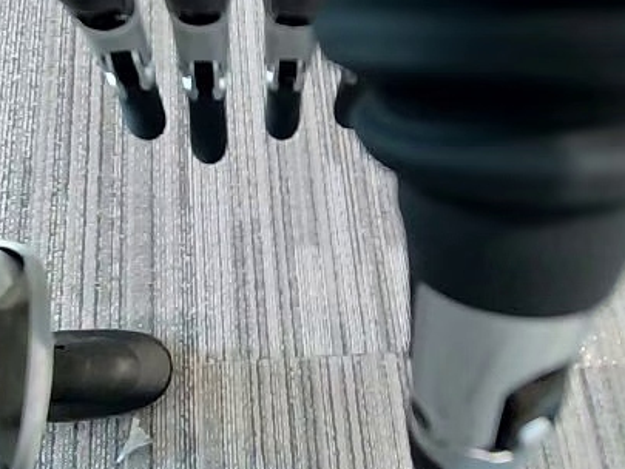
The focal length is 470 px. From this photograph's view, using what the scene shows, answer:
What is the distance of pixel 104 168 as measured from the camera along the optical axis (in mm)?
408

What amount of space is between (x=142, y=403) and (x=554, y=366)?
1.137 ft

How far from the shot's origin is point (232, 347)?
0.404 metres

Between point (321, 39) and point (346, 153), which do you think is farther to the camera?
point (346, 153)

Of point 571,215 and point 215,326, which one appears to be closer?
point 571,215

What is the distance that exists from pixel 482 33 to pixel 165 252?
15.34 inches

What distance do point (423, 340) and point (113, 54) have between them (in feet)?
0.365

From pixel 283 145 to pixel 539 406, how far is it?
0.444 metres

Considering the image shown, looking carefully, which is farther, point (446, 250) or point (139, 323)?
point (139, 323)

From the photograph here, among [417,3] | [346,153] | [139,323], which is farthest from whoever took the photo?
[346,153]

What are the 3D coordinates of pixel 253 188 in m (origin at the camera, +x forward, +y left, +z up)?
(0.464, 0.059, 0.046)

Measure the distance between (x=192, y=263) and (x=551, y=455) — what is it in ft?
1.343

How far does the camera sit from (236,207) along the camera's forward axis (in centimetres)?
45.1

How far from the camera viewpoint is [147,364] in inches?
13.91

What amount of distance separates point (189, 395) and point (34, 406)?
0.299 metres

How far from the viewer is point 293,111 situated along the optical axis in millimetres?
155

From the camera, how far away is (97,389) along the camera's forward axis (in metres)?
0.327

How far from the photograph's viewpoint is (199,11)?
104 mm

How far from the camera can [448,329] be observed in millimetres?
67

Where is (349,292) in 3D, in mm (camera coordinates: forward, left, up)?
(471, -36, -57)

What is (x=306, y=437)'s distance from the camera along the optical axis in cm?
40.5

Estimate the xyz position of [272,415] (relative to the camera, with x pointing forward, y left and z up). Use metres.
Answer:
(0.399, 0.035, -0.155)

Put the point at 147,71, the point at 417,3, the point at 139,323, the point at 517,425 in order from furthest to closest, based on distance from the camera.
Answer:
the point at 139,323, the point at 147,71, the point at 517,425, the point at 417,3
